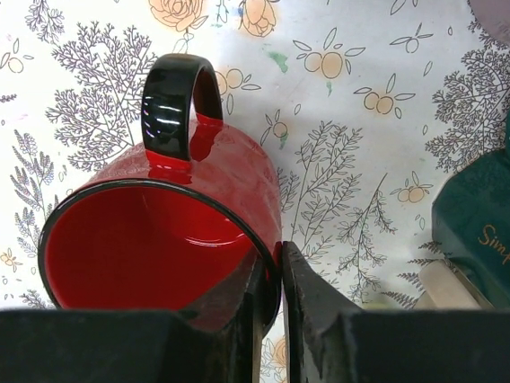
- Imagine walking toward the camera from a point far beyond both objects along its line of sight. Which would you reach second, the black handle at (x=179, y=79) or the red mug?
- the black handle
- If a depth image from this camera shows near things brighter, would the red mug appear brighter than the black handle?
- no
